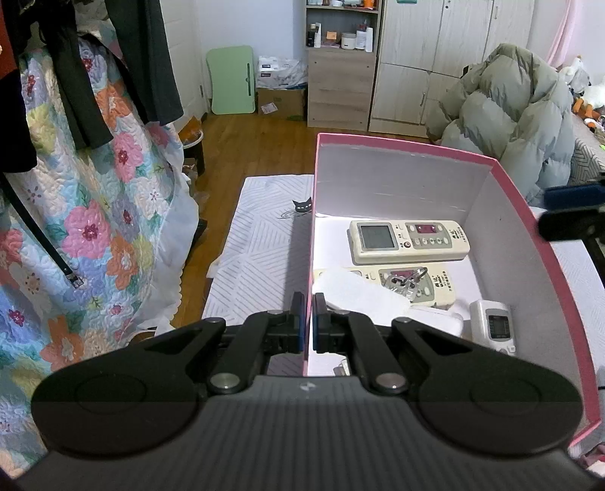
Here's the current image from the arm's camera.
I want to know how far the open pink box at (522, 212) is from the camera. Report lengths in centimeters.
approximately 21.0 cm
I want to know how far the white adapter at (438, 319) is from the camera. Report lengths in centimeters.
approximately 20.5 cm
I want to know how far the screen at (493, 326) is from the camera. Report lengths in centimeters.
approximately 19.8 cm
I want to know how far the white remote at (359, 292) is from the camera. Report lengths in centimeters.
approximately 23.9 cm
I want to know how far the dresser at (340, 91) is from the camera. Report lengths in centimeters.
approximately 177.2 cm
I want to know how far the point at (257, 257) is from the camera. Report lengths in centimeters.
approximately 29.1 cm
